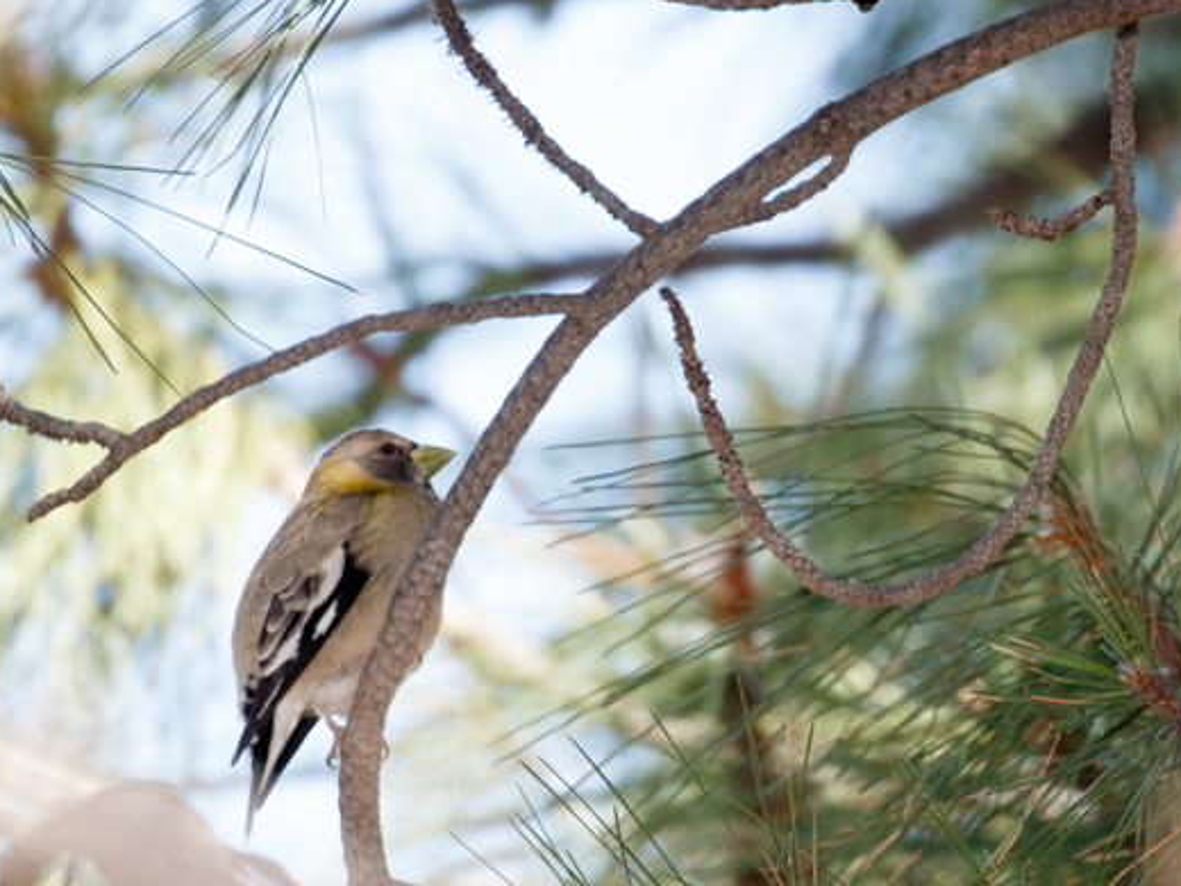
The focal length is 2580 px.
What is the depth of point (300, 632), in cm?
97.5
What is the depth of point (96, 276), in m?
1.238
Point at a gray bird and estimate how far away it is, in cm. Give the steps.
Location: (325, 594)
Opposite edges: (244, 830), (398, 439)
Size in the image = sqrt((398 - 244)**2 + (830 - 439)**2) = 420 px
True size ~ 16.2 cm
Distance from the camera = focal length * true size / size in the image = 2580 * 16.2 / 420 = 99.5 cm
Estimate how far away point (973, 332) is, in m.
1.443
